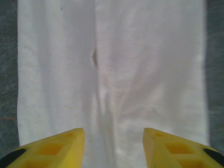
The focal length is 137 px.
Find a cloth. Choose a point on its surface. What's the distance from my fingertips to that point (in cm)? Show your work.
Where the fingertips would meet: at (113, 134), depth ≈ 9.3 cm
Cloth: at (140, 63), depth ≈ 16.4 cm
Forward = object depth − fingertip depth = 16.4 − 9.3 = 7.1 cm
Right of the fingertips ≈ 3.2 cm
Down from the fingertips ≈ -5.8 cm
Distance = √(forward² + right² + down²) = √(7.1² + 3.2² + (-5.8)²) = 9.7 cm
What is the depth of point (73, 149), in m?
0.071
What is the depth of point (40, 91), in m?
0.182
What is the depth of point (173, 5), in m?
0.159
